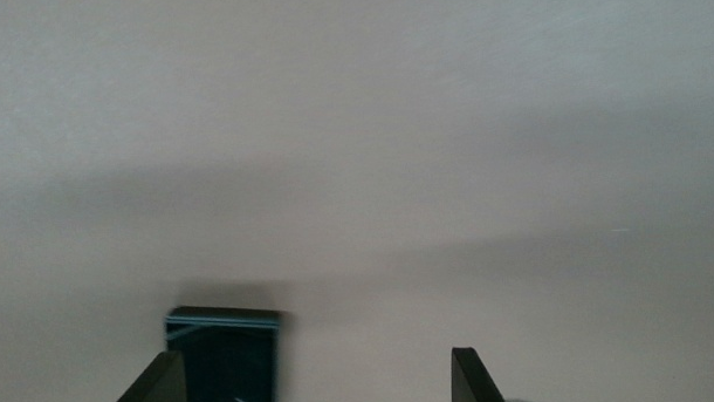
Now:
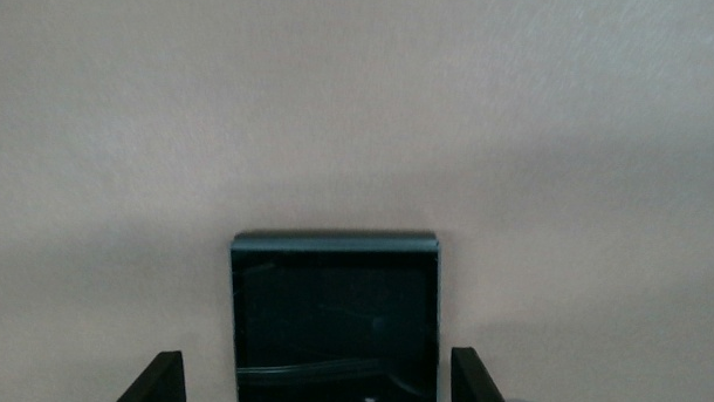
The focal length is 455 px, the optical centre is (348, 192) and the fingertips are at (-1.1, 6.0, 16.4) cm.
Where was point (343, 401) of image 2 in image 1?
[227, 401]
